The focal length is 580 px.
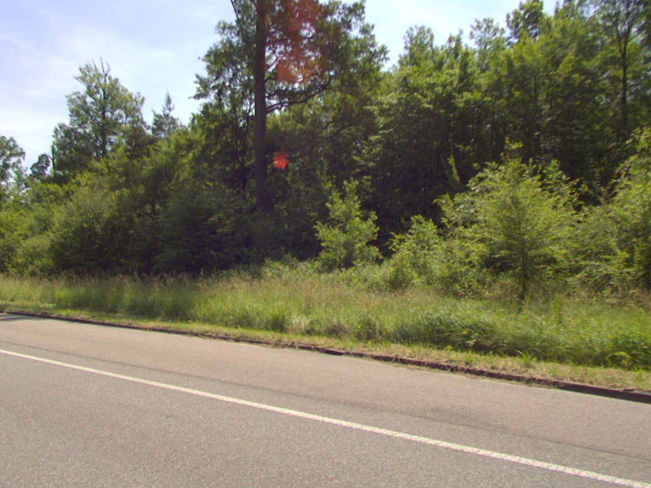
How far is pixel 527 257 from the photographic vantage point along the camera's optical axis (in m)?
17.2

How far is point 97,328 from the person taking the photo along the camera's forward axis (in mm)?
13278

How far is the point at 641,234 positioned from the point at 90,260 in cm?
2240

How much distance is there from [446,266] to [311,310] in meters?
7.39

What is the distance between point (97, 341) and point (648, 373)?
9.29 meters

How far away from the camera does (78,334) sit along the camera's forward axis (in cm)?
1199

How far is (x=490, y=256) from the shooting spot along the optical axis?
18.0 metres

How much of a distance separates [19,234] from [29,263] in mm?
4197

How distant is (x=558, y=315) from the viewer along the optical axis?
11134 millimetres

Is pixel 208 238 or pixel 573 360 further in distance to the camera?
pixel 208 238

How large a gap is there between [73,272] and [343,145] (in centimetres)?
1585

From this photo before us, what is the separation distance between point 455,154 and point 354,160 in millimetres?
5107

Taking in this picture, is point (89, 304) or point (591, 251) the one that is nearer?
point (591, 251)

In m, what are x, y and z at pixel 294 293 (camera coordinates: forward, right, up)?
(16.96, -0.95, -1.40)

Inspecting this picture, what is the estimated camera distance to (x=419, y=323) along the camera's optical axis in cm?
1197

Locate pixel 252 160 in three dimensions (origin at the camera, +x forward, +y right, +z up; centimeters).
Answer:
(3868, -495, 550)

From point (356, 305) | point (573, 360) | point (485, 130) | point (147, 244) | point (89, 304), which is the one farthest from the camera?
point (485, 130)

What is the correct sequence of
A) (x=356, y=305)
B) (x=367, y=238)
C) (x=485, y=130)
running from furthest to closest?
(x=485, y=130) → (x=367, y=238) → (x=356, y=305)

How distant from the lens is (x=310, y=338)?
11087mm

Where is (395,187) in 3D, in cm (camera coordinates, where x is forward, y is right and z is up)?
(2774, 319, 259)

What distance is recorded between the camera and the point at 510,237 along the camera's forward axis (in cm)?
1505

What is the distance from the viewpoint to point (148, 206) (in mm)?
26253

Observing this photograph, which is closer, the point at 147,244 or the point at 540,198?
the point at 540,198
